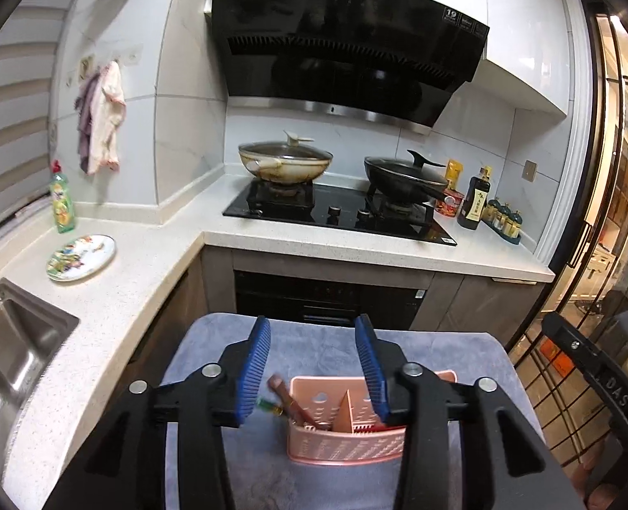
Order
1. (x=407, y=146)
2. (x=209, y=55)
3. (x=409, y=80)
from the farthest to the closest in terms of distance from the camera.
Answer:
(x=407, y=146), (x=409, y=80), (x=209, y=55)

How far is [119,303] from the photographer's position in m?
0.362

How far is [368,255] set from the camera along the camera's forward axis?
671mm

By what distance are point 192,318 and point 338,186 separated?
80.8cm

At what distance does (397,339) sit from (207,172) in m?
0.903

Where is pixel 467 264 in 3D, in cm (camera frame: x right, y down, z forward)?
(46.9, 2.9, 68.8)

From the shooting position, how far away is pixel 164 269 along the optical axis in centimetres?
47.1

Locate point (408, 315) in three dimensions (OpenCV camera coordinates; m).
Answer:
(0.316, 0.202, 0.807)

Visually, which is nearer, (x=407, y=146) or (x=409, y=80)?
(x=409, y=80)

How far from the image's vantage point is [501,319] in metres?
0.846

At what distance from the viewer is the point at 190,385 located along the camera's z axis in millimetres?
67

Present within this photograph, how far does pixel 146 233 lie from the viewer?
0.581 meters

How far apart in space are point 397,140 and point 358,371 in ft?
3.344

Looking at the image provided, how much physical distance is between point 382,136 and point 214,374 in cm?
118.1

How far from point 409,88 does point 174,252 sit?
0.986m

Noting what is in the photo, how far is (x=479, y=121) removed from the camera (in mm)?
970

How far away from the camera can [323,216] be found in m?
0.804

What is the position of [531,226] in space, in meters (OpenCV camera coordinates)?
(1.014, -0.130, 0.877)

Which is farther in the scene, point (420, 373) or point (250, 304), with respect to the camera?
point (250, 304)

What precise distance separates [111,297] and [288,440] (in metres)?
0.394

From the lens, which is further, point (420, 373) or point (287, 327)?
point (287, 327)

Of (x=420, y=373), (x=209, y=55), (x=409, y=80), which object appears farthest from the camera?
(x=409, y=80)

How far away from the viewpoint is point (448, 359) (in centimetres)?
43.6
